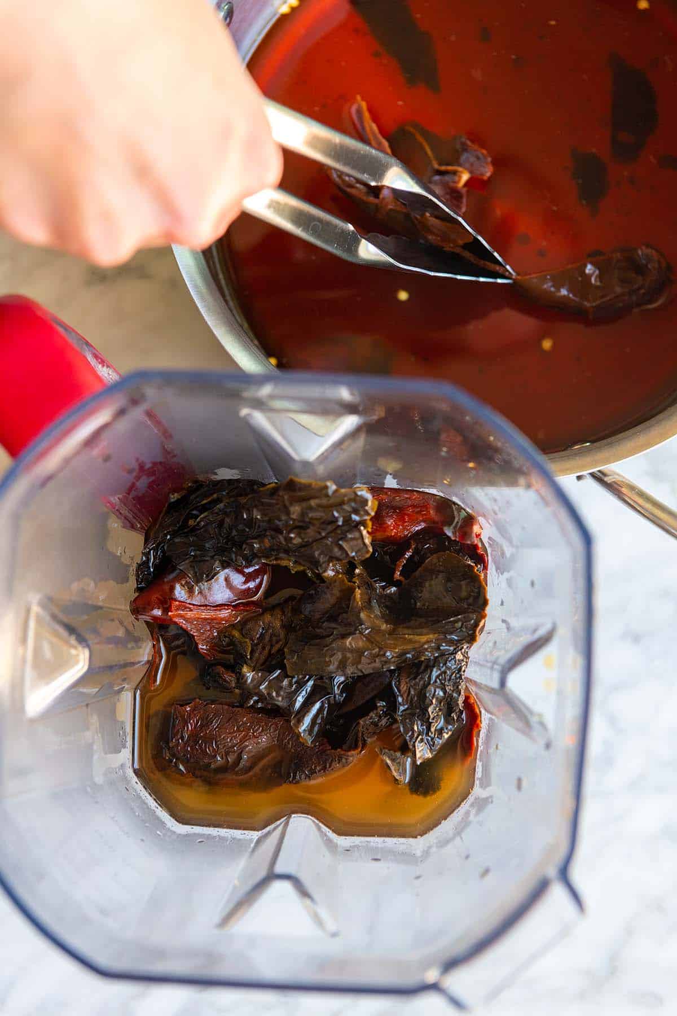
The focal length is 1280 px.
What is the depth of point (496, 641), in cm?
38.9
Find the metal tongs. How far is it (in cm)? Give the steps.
Position in the image: (372, 176)
Edge pixels: (266, 113), (510, 281)
Apparent span = sqrt((510 - 266)^2 + (281 - 113)^2) = 296 px
Real span ≈ 9.5 cm
Depth = focal length * real span / apparent span = 1280 * 9.5 / 296 = 41.1 cm
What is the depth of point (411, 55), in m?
0.431
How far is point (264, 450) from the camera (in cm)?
38.4
